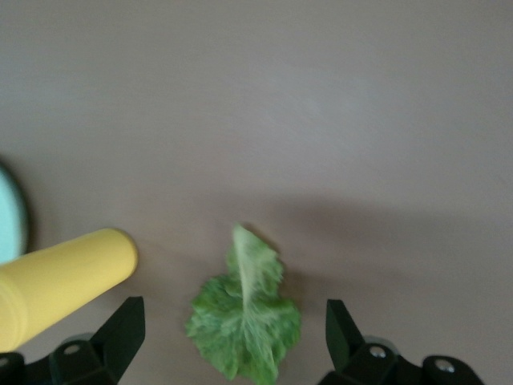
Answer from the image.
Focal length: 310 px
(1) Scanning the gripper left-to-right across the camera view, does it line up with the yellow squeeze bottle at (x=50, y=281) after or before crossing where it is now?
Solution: before
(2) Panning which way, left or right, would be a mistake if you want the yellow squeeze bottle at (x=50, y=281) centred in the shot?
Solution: right
